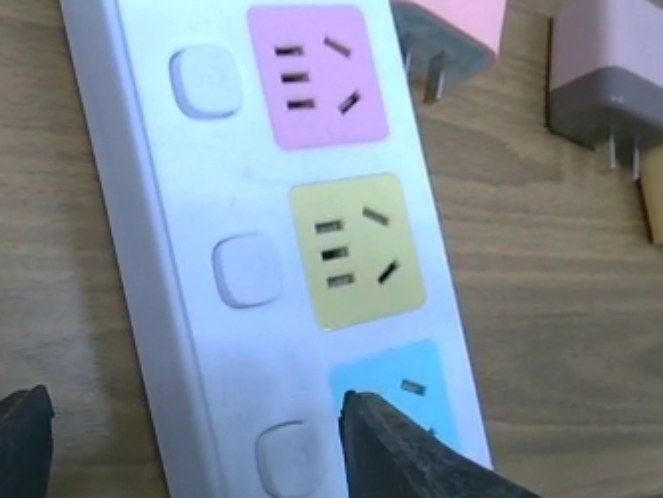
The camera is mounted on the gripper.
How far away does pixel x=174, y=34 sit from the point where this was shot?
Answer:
Maybe 168 mm.
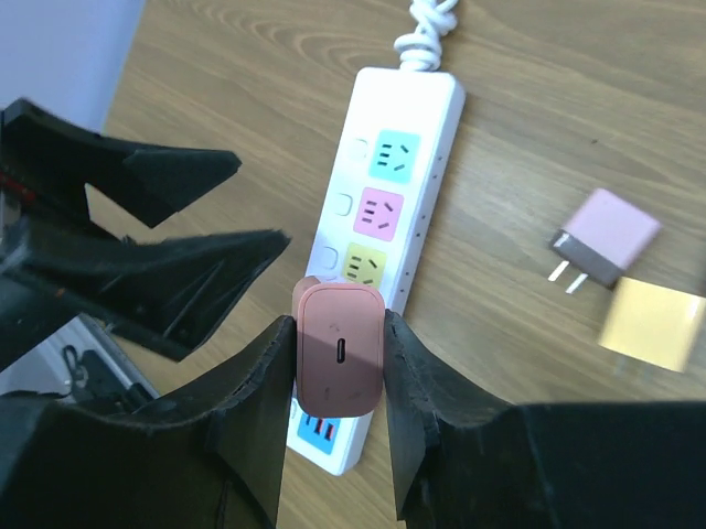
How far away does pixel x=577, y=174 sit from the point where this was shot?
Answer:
Maybe 275 mm.
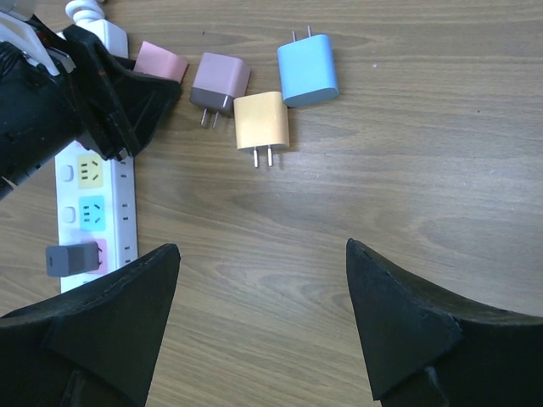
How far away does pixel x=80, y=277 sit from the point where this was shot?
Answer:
Maybe 329 mm.
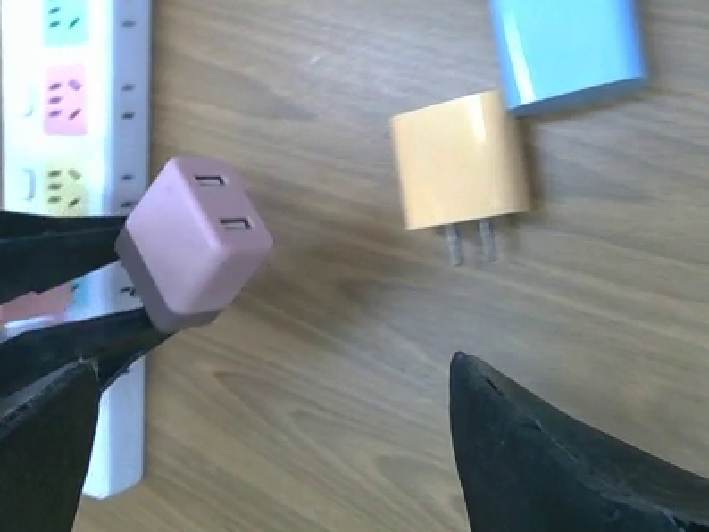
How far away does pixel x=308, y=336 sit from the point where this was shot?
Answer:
Maybe 312 mm.
